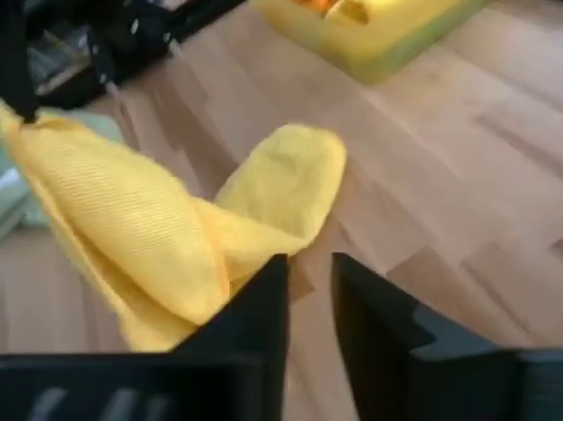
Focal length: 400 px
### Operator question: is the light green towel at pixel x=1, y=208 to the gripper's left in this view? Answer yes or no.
Yes

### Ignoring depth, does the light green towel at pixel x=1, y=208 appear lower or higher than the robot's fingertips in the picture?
Higher

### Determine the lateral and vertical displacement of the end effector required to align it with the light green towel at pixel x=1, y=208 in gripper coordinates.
Left: 31.2 cm, down: 10.0 cm

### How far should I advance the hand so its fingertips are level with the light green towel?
About 30.4 cm

